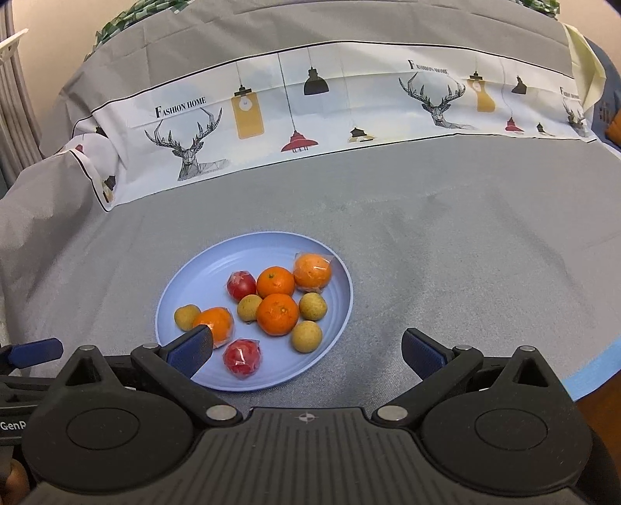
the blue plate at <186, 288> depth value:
31.5 centimeters
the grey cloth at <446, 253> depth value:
30.8 centimeters
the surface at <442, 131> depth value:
60.0 centimeters
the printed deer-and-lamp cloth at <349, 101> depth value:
60.5 centimeters
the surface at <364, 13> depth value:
49.7 centimeters
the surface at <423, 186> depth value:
42.4 centimeters
